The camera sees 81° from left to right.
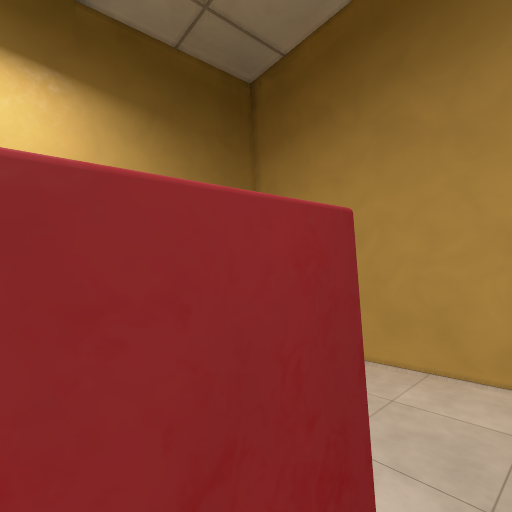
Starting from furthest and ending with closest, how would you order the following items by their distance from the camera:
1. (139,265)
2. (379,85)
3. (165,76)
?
(165,76), (379,85), (139,265)

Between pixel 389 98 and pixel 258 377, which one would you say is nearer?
pixel 258 377

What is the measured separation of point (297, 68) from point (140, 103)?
165.0 cm

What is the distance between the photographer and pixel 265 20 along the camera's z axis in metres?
2.81

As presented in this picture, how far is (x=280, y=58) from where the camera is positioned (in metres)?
3.32

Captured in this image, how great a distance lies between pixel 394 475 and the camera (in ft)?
3.81

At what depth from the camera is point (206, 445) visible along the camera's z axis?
230 millimetres

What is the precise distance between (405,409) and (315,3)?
3.28 metres

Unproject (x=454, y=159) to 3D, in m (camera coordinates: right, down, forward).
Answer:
(1.373, -0.668, 2.063)

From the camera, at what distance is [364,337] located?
2585 millimetres

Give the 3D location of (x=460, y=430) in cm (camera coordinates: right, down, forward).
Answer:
(99.0, 84.5, 144.3)

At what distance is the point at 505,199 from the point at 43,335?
2.41 meters

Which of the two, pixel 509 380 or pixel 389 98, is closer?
pixel 509 380

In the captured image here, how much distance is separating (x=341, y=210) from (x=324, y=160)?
2.71 m

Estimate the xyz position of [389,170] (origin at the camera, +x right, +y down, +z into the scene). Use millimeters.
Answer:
(1078, -690, 2407)

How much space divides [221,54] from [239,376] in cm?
374.3

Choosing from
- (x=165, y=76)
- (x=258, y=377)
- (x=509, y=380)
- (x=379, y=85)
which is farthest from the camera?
(x=165, y=76)

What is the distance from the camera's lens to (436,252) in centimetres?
215.3

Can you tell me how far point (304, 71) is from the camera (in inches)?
120.70

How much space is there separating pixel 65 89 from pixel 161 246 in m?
2.94

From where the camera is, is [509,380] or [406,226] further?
[406,226]

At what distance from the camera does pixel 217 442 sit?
237mm

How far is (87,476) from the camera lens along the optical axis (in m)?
0.18
